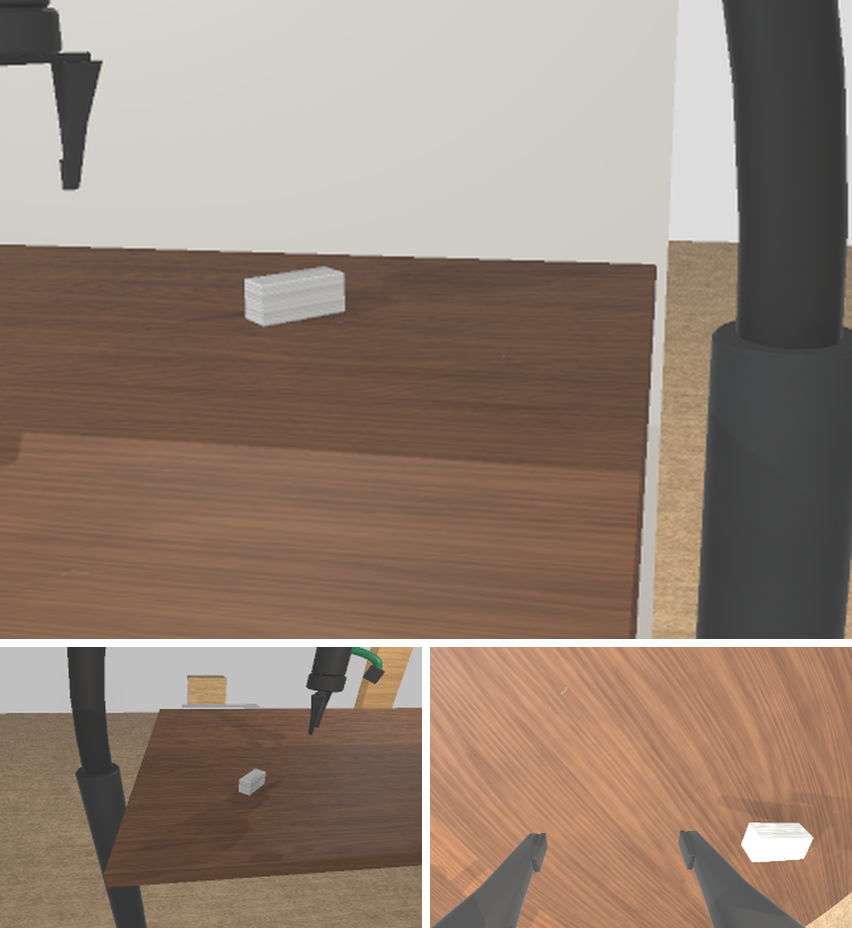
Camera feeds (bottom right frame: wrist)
| fingertip-to-block lateral offset | 6in to the right |
| Cam-frame end effector up/down to face the block | Down |
| the block z-depth | 8in |
